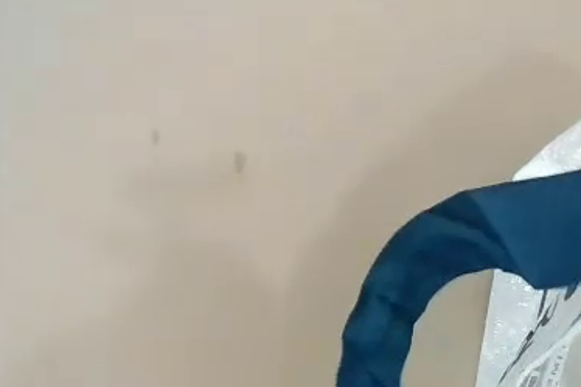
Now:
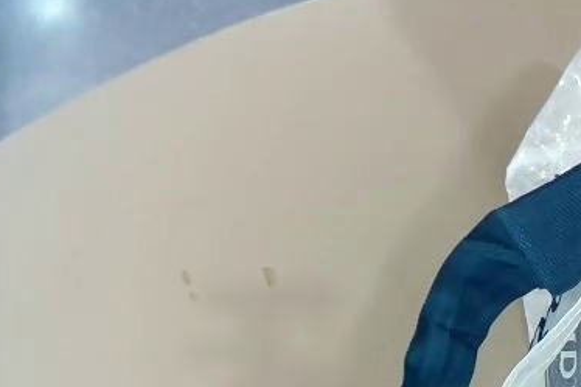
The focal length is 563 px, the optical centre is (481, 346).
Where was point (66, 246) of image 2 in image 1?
[42, 75]
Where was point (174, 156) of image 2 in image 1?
[184, 18]
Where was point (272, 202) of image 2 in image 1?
[266, 97]
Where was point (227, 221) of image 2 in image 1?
[214, 101]
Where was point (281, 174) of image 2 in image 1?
[285, 73]
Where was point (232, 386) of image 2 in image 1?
[164, 271]
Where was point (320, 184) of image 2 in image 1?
[320, 95]
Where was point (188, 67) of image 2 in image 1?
out of view
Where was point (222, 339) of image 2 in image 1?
[170, 220]
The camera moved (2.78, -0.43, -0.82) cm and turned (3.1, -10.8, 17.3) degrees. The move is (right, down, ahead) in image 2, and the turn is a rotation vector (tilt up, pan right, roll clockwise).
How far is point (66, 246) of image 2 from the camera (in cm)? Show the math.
In image 1: (42, 75)
Lens distortion: too large to triangulate
Depth by eye ≈ 32.2 cm
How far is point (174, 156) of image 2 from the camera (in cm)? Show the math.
In image 1: (184, 18)
Lens distortion: too large to triangulate
Depth by eye ≈ 33.4 cm
